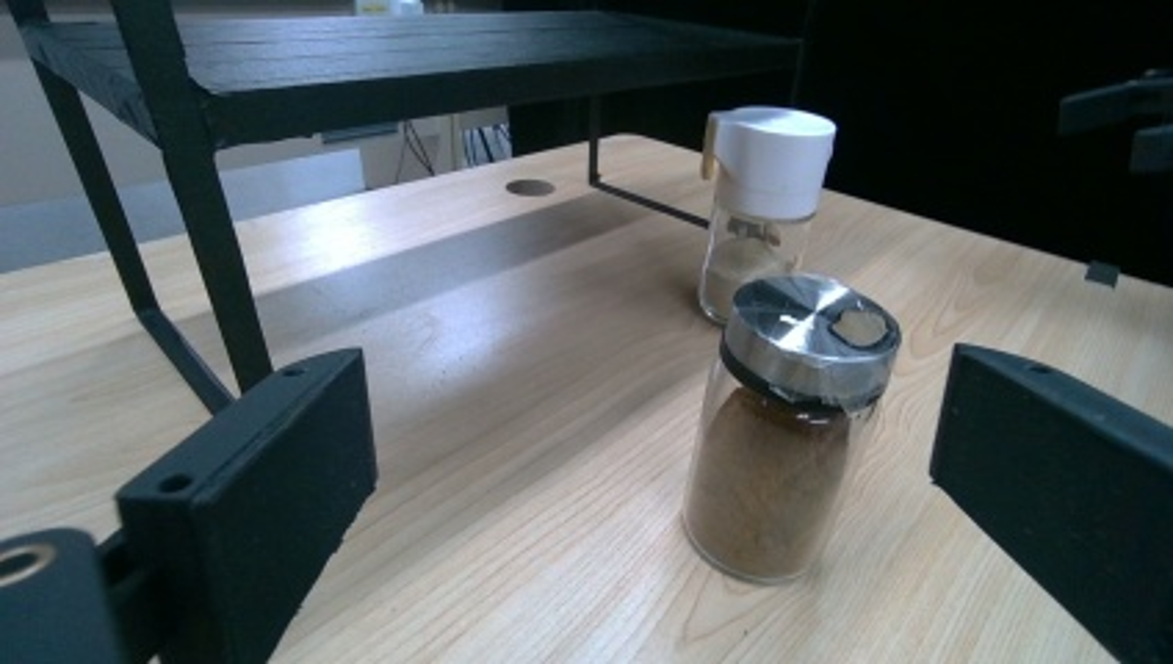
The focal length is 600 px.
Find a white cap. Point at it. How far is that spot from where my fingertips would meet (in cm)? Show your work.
Where the fingertips would meet: pixel (641, 367), depth ≈ 11.2 cm
White cap: pixel (767, 145), depth ≈ 38.2 cm
Forward = object depth − fingertip depth = 38.2 − 11.2 = 27.0 cm
Right of the fingertips ≈ 10.7 cm
Down from the fingertips ≈ -12.6 cm
Distance = √(forward² + right² + down²) = √(27.0² + 10.7² + (-12.6)²) = 31.7 cm
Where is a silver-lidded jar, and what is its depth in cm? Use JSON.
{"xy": [800, 374], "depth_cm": 21.8}
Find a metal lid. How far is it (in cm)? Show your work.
Pixel: (811, 338)
Edge pixels: (731, 316), (891, 362)
Size in pixels = √((891 − 731)² + (362 − 316)²) = 166 px
Actual size ≈ 5.9 cm
Depth = focal length × actual size ÷ size in pixels = 600 × 5.9 ÷ 166 = 21.3 cm
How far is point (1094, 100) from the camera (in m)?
0.521
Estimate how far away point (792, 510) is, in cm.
25.4
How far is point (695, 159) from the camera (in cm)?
93.4
